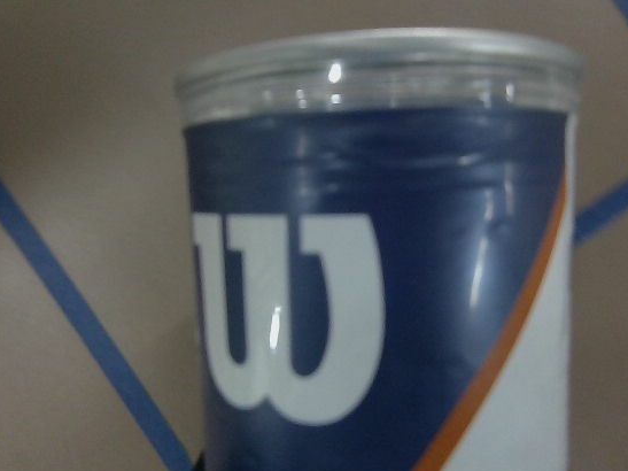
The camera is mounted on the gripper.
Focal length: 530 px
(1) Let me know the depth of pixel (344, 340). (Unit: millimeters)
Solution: about 73 millimeters
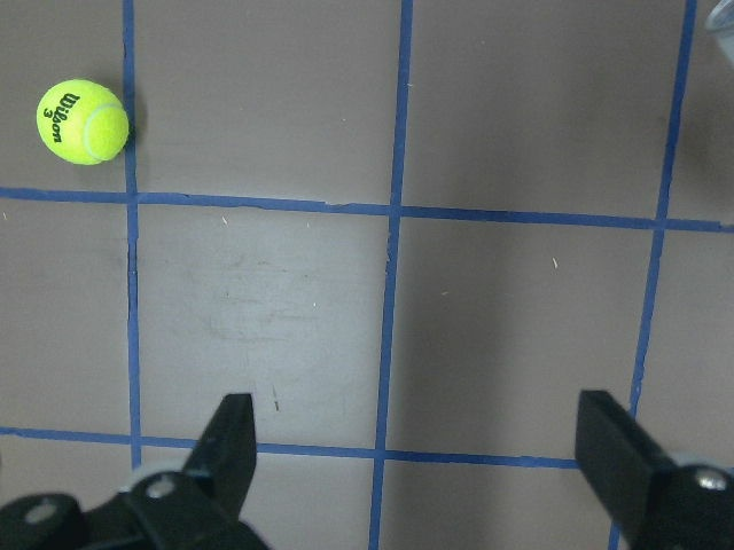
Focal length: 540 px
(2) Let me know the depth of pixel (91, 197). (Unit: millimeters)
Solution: about 481 millimeters
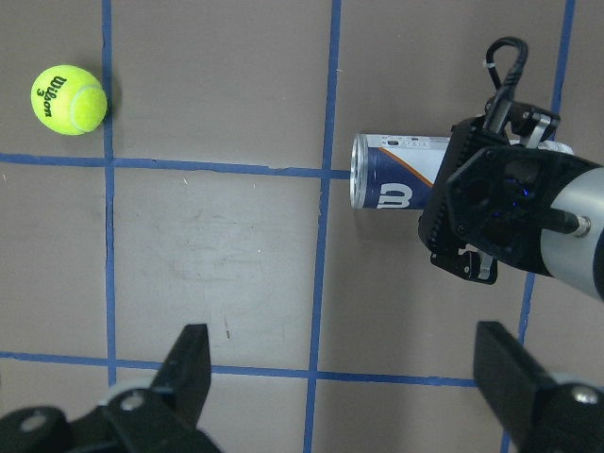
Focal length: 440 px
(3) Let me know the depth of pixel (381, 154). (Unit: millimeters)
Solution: about 409 millimeters
